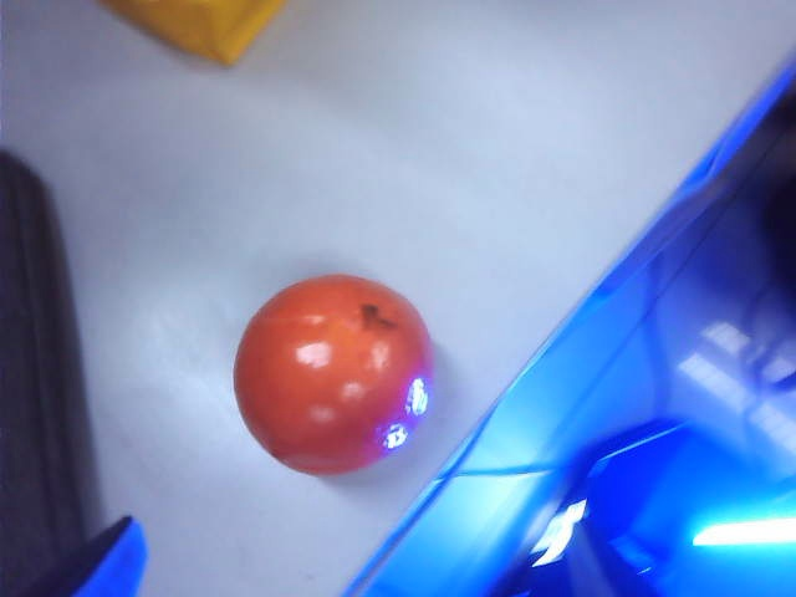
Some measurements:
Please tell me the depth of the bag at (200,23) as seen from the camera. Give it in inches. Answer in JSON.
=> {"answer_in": 11.5}
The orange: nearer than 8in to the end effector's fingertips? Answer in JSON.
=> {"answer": true}
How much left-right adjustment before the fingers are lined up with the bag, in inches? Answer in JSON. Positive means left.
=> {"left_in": 3.9}
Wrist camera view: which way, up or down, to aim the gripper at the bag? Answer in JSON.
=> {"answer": "up"}
